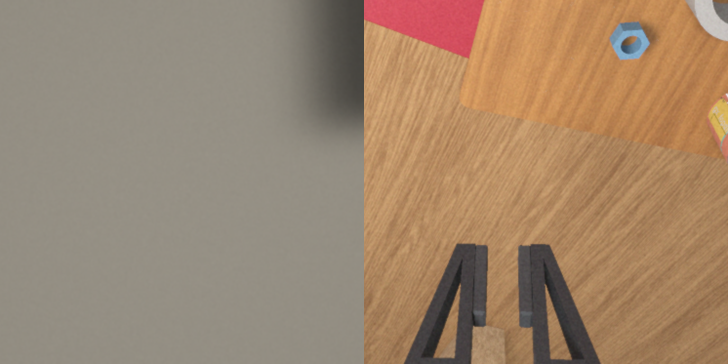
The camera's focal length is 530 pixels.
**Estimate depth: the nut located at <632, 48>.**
1.8 feet

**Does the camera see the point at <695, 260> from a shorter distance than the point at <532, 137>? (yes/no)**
No

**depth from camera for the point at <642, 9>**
1.7 feet

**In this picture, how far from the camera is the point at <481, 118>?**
5.0 feet

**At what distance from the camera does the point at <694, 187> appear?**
6.0 feet

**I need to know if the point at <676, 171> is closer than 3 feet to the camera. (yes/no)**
No

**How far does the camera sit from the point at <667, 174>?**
5.8 feet

